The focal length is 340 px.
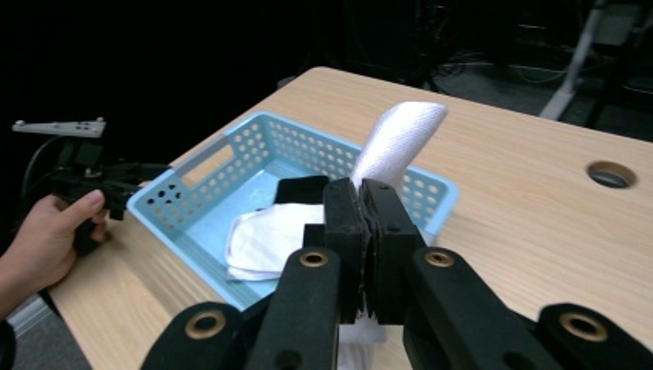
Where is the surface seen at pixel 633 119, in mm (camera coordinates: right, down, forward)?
(1259, -266, 1361)

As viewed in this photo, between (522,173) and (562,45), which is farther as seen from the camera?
(562,45)

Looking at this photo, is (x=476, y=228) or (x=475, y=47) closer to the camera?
(x=476, y=228)

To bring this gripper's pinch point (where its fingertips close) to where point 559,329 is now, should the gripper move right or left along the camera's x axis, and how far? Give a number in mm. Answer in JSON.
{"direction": "right", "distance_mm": 29}

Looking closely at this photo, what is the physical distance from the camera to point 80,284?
1.311 ft

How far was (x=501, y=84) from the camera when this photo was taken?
167.0 cm

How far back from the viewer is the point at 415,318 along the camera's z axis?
0.237ft

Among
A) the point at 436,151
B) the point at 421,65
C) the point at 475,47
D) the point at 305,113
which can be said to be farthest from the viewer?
the point at 475,47

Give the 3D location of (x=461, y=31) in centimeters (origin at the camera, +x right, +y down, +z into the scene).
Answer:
(75.0, -84.8, 184.6)

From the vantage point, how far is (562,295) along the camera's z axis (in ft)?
1.01

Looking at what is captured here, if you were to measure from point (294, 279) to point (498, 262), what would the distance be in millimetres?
335

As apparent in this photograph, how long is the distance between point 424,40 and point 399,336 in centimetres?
176.8

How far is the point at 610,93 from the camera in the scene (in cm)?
95.2

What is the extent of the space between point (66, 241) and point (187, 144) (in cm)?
92.3

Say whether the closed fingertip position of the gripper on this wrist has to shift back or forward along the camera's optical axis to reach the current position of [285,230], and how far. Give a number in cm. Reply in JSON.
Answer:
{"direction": "forward", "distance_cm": 24.5}

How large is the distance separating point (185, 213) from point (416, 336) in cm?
40.0

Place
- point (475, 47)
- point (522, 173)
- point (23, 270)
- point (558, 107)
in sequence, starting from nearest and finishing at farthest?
point (23, 270), point (522, 173), point (558, 107), point (475, 47)

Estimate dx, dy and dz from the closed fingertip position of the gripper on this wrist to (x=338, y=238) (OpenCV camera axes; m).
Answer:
(-0.006, 0.006, -0.035)

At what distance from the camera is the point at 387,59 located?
1.59 m

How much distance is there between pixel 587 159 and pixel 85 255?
653 mm

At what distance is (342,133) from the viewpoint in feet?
1.76

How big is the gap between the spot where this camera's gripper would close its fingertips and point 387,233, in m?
0.04

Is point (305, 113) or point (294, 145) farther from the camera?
point (305, 113)

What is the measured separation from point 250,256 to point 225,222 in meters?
0.09

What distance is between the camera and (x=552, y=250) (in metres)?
0.34

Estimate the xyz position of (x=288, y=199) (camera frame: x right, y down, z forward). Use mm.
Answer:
(-47, 19, 420)

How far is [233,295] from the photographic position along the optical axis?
355mm
